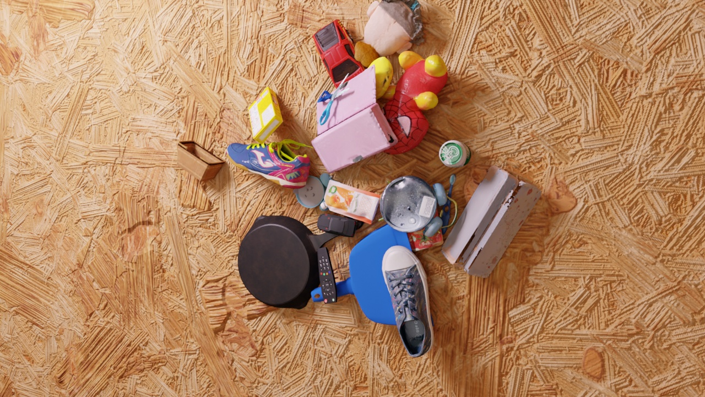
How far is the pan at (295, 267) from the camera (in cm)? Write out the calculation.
Edge pixels: (244, 236), (353, 236)
Physical size ≈ 25.7 cm
Size in the image = 353 - 244 = 109 px
Focal length ≈ 510 px
Depth = focal length · physical size / size in the image = 510 · 25.7 / 109 = 120.2 cm
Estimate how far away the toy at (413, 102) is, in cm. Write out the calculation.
Edge pixels: (428, 56), (398, 154)
Physical size ≈ 21.1 cm
Size in the image = √((428 - 398)² + (154 - 56)²) = 102 px
Depth = focal length · physical size / size in the image = 510 · 21.1 / 102 = 105.5 cm
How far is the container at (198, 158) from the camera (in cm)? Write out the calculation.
Edge pixels: (177, 143), (219, 170)
Physical size ≈ 12.5 cm
Size in the image = √((219 - 177)² + (170 - 143)²) = 50 px
Depth = focal length · physical size / size in the image = 510 · 12.5 / 50 = 127.5 cm
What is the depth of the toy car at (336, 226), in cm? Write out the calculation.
Edge pixels: (317, 220), (359, 227)
Physical size ≈ 9.4 cm
Size in the image = √((359 - 317)² + (227 - 220)²) = 43 px
Depth = focal length · physical size / size in the image = 510 · 9.4 / 43 = 111.5 cm
